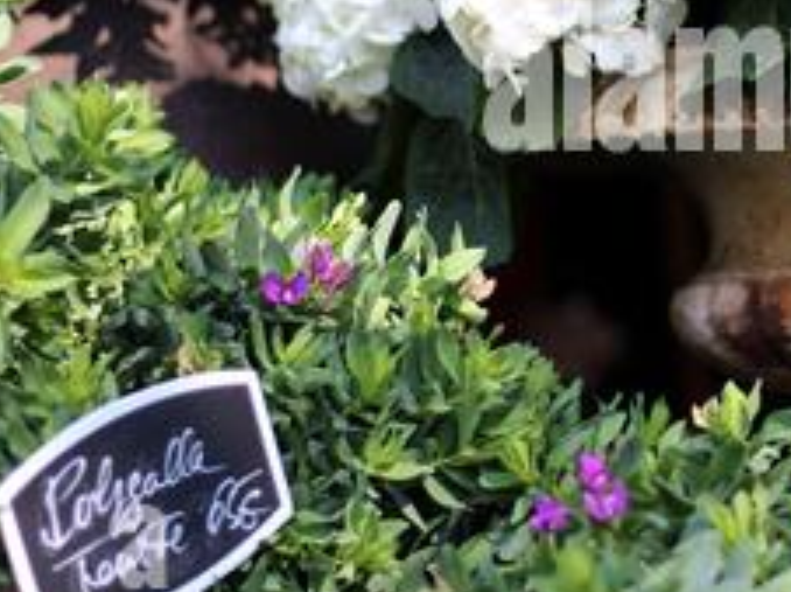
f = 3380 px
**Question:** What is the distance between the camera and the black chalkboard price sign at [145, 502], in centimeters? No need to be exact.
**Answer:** 132 cm

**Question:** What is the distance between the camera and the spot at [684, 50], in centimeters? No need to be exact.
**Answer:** 164 cm

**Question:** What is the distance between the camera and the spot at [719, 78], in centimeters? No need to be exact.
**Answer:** 162 cm

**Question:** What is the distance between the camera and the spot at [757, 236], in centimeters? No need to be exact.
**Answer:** 172 cm

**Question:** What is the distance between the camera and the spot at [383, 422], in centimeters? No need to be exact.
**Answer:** 140 cm

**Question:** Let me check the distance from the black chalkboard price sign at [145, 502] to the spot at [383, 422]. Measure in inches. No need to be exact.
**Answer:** 5 in

